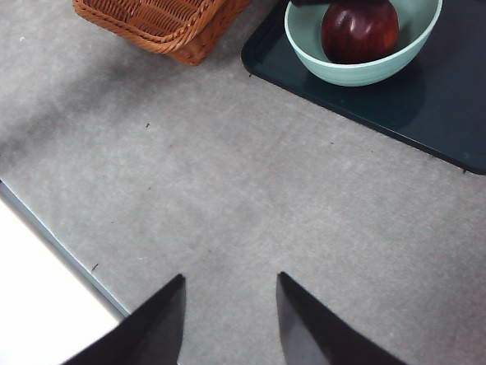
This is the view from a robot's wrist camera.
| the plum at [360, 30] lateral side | Right |
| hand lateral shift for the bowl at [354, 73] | 9.5 cm right |
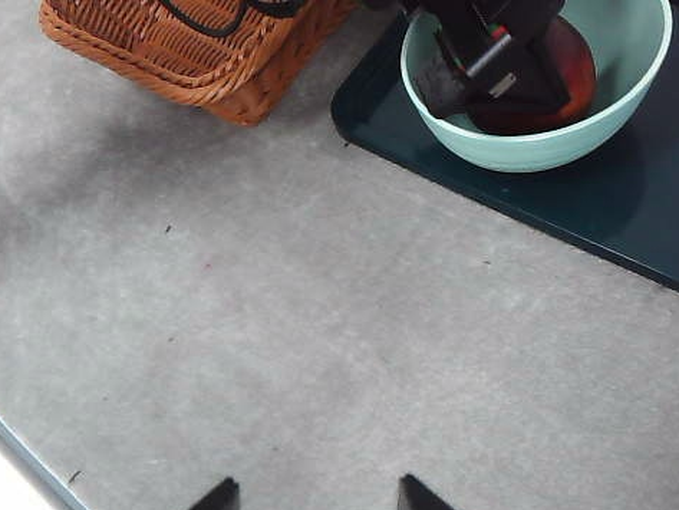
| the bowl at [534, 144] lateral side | Right |
